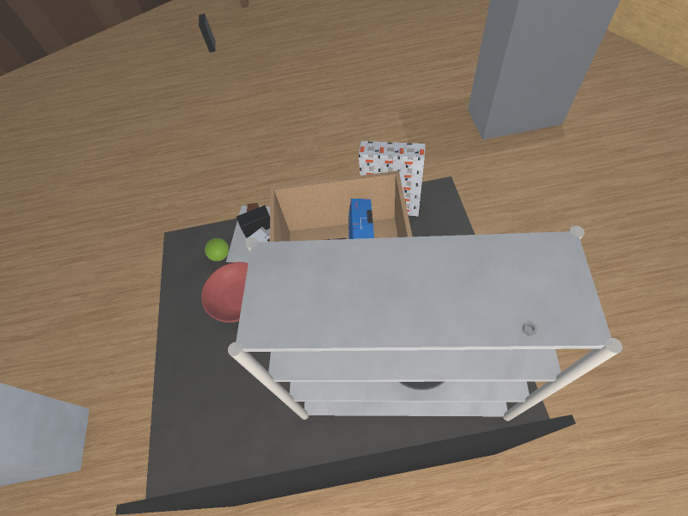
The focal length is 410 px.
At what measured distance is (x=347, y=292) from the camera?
2.030 ft

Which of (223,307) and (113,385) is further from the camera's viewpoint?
(113,385)

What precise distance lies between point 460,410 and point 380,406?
0.666 feet

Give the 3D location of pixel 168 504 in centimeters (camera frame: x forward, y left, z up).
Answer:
(91.3, 39.2, -55.2)

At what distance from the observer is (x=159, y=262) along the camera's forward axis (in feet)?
7.293

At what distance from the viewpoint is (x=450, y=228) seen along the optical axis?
1.331 m

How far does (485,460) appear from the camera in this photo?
1.602m

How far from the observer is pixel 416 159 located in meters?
1.138

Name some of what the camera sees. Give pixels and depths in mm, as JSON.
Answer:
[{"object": "bowl", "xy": [225, 292], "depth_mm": 1284}, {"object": "block", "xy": [254, 220], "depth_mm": 1335}]

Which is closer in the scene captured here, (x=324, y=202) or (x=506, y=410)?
(x=506, y=410)

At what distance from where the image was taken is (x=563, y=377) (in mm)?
677

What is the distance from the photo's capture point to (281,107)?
9.091 ft

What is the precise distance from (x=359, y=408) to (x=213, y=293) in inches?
22.30

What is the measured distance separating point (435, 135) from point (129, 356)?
208.4 centimetres

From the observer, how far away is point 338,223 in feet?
4.478

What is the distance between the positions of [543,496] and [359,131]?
2102 millimetres

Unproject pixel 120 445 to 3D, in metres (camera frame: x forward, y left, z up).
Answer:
(1.761, 0.964, -0.812)

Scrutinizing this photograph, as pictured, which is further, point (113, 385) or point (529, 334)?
point (113, 385)
